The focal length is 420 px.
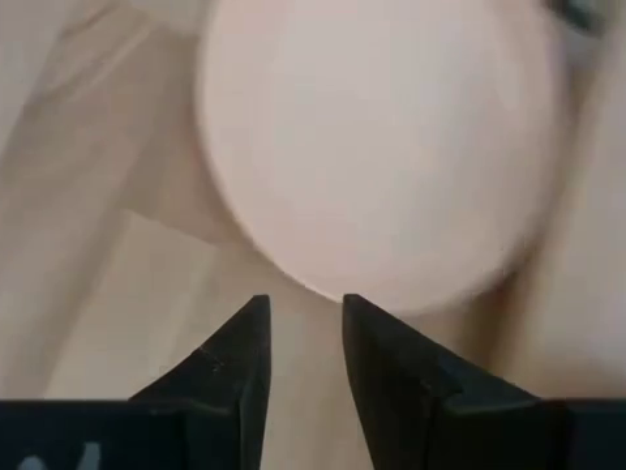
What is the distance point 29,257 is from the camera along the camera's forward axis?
0.493ft

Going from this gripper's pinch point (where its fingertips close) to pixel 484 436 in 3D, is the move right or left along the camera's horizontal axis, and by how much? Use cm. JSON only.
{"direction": "right", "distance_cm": 2.0}

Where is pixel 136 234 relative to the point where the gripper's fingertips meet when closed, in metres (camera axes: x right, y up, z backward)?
(-0.071, 0.020, -0.055)

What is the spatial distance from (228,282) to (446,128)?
0.132 meters

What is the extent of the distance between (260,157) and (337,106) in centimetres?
4.4

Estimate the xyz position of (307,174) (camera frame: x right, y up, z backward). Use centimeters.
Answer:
(-0.3, 2.7, -19.1)

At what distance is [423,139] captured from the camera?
21.4cm

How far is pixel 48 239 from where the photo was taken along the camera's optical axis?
0.153 m

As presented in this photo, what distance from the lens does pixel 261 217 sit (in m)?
0.184

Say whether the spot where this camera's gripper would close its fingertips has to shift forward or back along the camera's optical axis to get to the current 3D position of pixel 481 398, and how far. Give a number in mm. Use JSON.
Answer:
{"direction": "back", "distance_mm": 49}

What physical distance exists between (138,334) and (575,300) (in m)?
0.190

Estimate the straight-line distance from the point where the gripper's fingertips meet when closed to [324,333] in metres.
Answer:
0.093

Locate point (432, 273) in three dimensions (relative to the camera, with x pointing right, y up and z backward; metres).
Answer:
(0.059, -0.019, -0.219)

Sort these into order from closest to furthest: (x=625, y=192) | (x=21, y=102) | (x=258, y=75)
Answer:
(x=21, y=102), (x=258, y=75), (x=625, y=192)

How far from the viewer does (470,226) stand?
0.226 meters

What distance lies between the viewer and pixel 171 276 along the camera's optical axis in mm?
171

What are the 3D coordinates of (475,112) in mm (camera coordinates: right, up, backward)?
(82, 62, -225)

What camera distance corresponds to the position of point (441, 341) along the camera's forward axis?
223 mm

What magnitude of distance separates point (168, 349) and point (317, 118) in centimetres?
12.0

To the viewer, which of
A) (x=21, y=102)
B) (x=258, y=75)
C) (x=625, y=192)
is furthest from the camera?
(x=625, y=192)

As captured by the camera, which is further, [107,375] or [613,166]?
[613,166]

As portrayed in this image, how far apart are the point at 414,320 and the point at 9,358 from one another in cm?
17.9

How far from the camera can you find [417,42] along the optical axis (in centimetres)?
21.1

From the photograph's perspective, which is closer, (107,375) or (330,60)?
(107,375)

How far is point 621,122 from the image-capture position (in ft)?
0.659

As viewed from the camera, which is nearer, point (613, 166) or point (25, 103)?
point (25, 103)

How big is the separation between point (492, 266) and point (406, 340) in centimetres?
16.8
